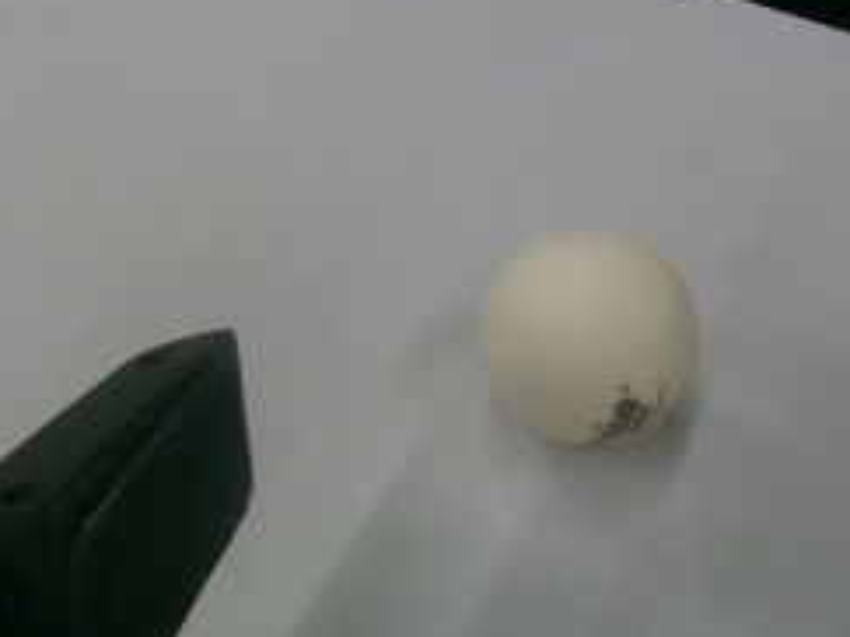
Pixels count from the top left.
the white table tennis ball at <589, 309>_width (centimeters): 3.7
